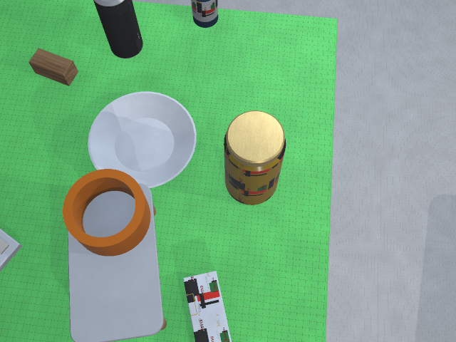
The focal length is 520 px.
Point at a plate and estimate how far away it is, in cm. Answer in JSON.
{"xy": [143, 137], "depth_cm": 78.4}
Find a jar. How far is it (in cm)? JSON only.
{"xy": [253, 157], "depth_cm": 60.9}
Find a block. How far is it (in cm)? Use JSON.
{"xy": [53, 67], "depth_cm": 79.8}
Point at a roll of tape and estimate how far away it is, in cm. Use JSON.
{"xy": [90, 192], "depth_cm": 66.0}
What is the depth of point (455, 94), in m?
1.751
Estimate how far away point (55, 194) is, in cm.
75.5
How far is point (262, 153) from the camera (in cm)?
61.0
